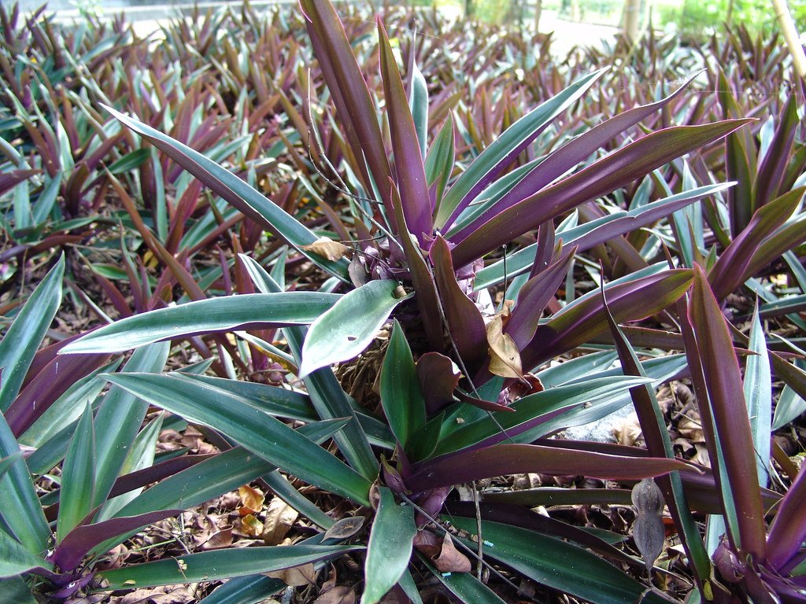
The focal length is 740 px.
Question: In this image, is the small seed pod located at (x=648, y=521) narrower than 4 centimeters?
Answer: yes

